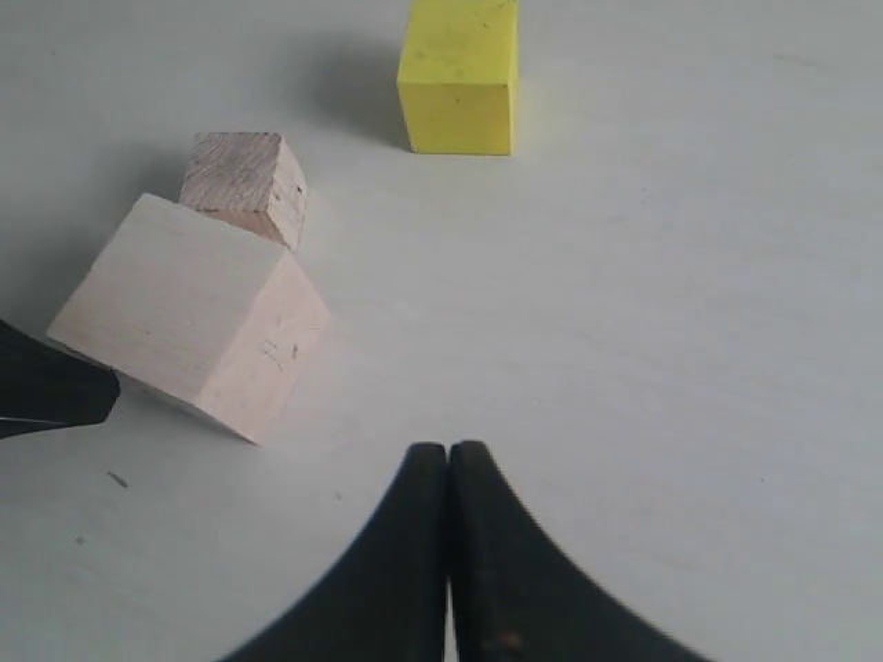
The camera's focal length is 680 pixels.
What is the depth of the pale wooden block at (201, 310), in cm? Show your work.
Real size ≈ 10.5 cm
Endpoints: (98, 257), (302, 362)
Size in pixels = √((302 − 98)² + (362 − 257)²) = 229 px
Depth = focal length × real size / size in pixels = 680 × 10.5 / 229 = 31.2 cm
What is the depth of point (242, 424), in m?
0.321
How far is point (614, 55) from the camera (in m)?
0.432
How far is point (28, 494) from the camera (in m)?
0.354
